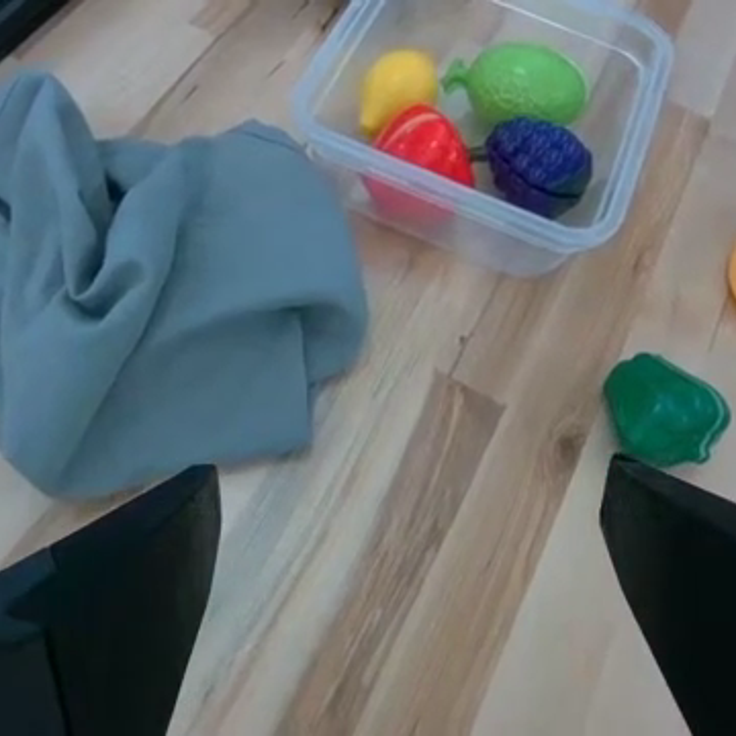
(1) Hey, the gripper's getting a bit close to the grey cloth seen at (164, 299) — which way should it scoot sideways to line up?
a. right
b. left
Solution: b
(2) In the wrist camera image, which vertical direction is the lemon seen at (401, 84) from the grey cloth seen at (164, 299)? Choose down or up.
a. down
b. up
Solution: b
(3) Given that the grey cloth seen at (164, 299) won't move, must the lemon go left or right to reach it?
a. left
b. right
Solution: a
